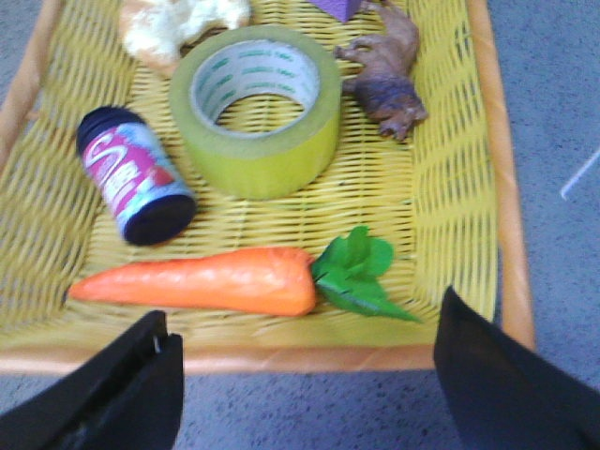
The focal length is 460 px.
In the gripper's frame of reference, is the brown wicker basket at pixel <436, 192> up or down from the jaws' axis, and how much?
Down 2.0 centimeters
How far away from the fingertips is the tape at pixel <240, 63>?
Roughly 25.9 centimeters
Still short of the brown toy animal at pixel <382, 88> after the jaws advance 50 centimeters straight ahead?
No
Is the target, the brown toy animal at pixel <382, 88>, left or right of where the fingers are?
Right
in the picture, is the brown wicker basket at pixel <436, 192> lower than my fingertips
No
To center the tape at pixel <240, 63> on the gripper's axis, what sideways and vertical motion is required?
Left 4.5 centimeters, then up 5.6 centimeters
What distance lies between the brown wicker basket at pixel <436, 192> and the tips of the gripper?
Roughly 20.4 centimeters
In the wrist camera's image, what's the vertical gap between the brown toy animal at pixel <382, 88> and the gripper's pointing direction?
Up 4.0 centimeters
